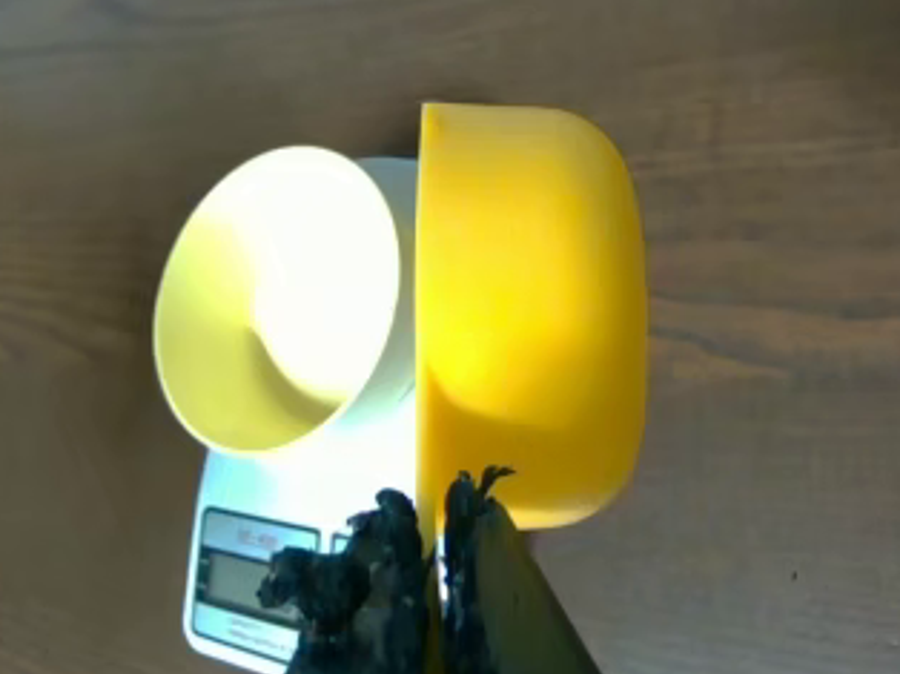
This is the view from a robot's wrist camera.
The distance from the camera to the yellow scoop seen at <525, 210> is 114 millimetres.
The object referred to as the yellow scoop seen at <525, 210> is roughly 53 millimetres long.
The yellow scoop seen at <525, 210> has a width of 29 millimetres.
